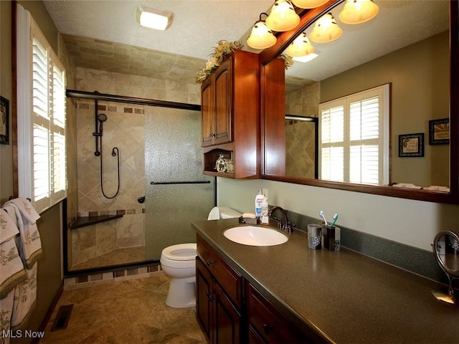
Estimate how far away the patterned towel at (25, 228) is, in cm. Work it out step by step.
Endpoints: (11, 199), (35, 262)
True size ≈ 33.4 cm
Size in the image = sqrt((35 - 11)^2 + (262 - 199)^2) = 67 px
Focal length ≈ 240 px
Depth = focal length * true size / size in the image = 240 * 33.4 / 67 = 119.6 cm
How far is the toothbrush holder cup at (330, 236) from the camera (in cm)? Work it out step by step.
Endpoints: (330, 225), (330, 250)
True size ≈ 12.6 cm
Size in the image = 250 - 225 = 25 px
Depth = focal length * true size / size in the image = 240 * 12.6 / 25 = 121.0 cm
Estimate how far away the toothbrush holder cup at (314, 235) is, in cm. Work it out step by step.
Endpoints: (314, 223), (314, 250)
True size ≈ 13.2 cm
Size in the image = 250 - 223 = 27 px
Depth = focal length * true size / size in the image = 240 * 13.2 / 27 = 117.3 cm
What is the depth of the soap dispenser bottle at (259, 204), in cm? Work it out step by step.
Endpoints: (261, 189), (256, 217)
True size ≈ 20.3 cm
Size in the image = sqrt((261 - 256)^2 + (217 - 189)^2) = 28 px
Depth = focal length * true size / size in the image = 240 * 20.3 / 28 = 174.0 cm
